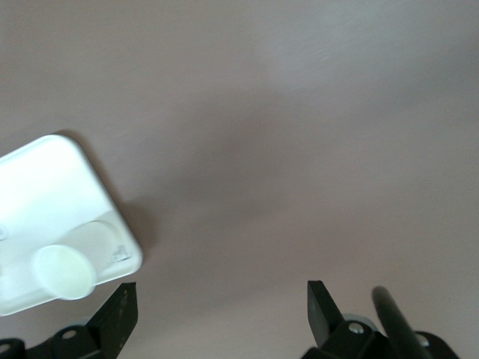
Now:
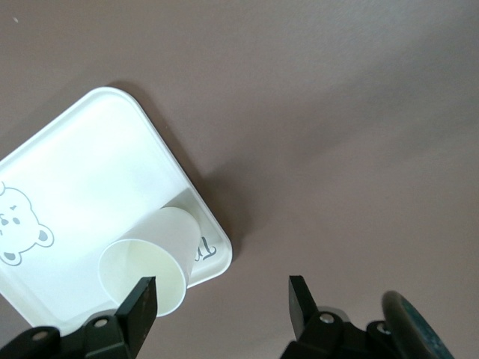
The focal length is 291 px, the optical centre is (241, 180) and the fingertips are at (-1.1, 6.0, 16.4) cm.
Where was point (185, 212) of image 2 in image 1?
[107, 226]
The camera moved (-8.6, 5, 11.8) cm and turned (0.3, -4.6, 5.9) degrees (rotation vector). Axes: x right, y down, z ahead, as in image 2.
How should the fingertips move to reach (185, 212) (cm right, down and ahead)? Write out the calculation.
Same point in image 1: (107, 226)
Lens distortion: small
Corrected for the turn = (107, 226) rotated by (-0.3, 4.6, -5.9) degrees = (139, 238)
Shift in x = 139 − 185 = -46 px
Pixels from centre = 139 − 241 = -102 px
Depth = (focal length × move right − pixels from centre × move ahead) ÷ shift = (291 × (-8.6) − (-102) × 11.8) ÷ (-46) = (-2502.6 − (-1203.6)) ÷ (-46) = -1299 ÷ (-46) = 28.2 cm
Right of the camera = (x − centre x) × depth ÷ focal length = (185 − 241) × 28.2 ÷ 291 = -5.4 cm
Down from the camera = (y − centre y) × depth ÷ focal length = (212 − 180) × 28.2 ÷ 291 = 3.1 cm
From the fingertips = (right, down, depth) − fingertips = (-5.4, 3.1, 28.2) − (-1.1, 6.0, 16.4) = (-4.3, -2.9, 11.8) cm
Is that point where the fingertips would close? no
